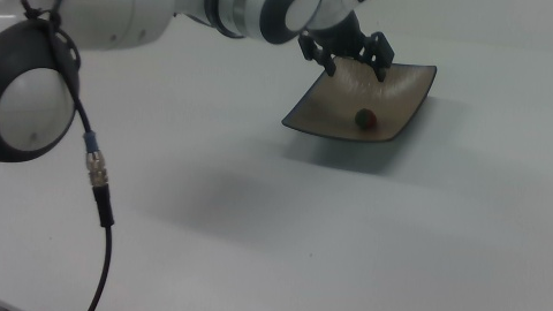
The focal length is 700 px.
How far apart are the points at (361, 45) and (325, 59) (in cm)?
8.0
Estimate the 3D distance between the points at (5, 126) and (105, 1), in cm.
16.2
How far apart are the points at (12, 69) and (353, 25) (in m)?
0.571
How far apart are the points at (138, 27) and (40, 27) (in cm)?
10.5
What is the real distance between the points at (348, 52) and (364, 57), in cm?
2.8
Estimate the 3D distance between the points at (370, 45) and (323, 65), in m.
0.123
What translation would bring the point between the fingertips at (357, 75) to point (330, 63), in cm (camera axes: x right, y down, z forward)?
-4.6, -1.9, 0.2
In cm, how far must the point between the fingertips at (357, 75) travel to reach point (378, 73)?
5.7
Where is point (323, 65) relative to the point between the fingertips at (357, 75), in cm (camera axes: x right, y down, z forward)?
-5.7, -1.7, -1.2
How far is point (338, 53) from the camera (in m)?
1.107
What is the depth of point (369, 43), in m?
1.067
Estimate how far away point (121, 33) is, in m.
0.692
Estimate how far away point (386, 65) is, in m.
1.087
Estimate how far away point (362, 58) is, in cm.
108.7
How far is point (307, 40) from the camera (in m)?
1.112
